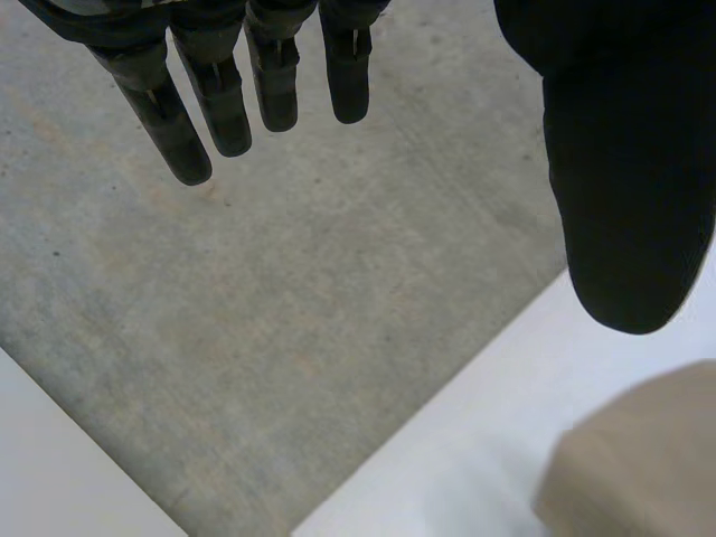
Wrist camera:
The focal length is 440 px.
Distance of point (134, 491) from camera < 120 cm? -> Yes
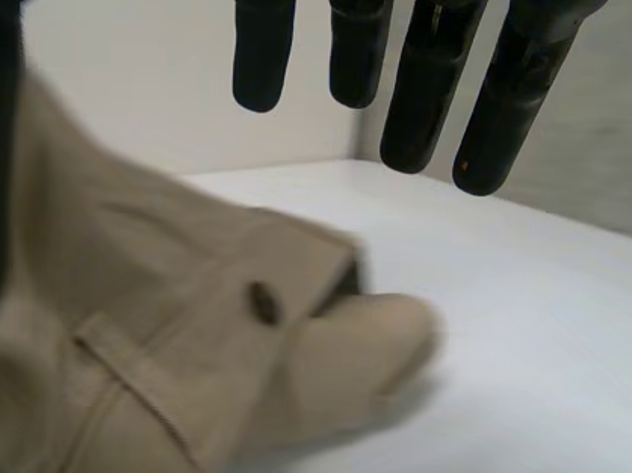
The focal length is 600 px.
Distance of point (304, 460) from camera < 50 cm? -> Yes
